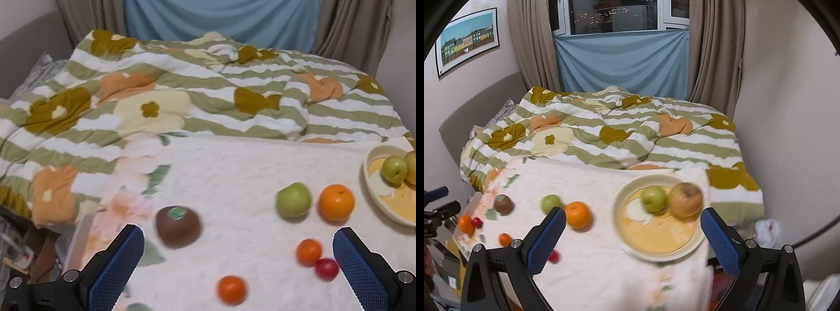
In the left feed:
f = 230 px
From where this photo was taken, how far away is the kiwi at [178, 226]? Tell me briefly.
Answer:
Measured from the camera, the kiwi at [178, 226] is 0.280 meters away.
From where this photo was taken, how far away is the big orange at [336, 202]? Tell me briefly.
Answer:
Measured from the camera, the big orange at [336, 202] is 0.311 meters away.
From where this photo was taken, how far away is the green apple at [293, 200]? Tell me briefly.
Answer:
Measured from the camera, the green apple at [293, 200] is 0.314 meters away.
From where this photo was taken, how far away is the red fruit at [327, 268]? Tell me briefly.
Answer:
Measured from the camera, the red fruit at [327, 268] is 0.266 meters away.
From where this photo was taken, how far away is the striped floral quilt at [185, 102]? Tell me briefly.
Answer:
Measured from the camera, the striped floral quilt at [185, 102] is 0.777 meters away.
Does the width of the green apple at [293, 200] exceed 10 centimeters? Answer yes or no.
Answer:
no
